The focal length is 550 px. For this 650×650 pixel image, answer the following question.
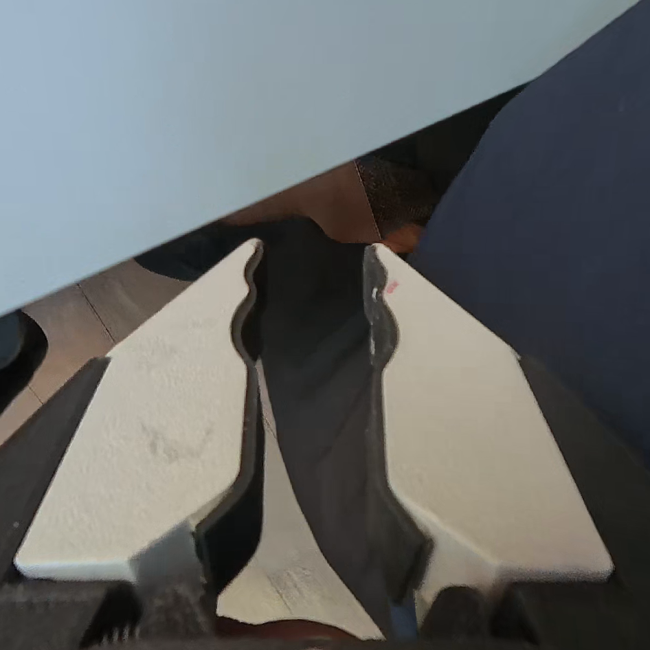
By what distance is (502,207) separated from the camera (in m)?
0.16

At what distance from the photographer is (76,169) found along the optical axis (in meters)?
0.14

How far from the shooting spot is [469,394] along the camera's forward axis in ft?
0.29

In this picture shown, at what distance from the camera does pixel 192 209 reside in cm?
15.2

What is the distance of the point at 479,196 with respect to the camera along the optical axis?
0.17m

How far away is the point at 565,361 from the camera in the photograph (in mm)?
140

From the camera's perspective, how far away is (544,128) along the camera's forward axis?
160mm

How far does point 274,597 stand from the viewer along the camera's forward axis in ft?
4.21

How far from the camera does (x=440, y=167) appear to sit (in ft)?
0.85

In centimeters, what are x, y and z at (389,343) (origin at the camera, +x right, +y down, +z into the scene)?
(1.2, 0.3, 10.1)

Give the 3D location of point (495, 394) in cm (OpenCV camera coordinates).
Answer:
(2.7, 1.1, 8.8)
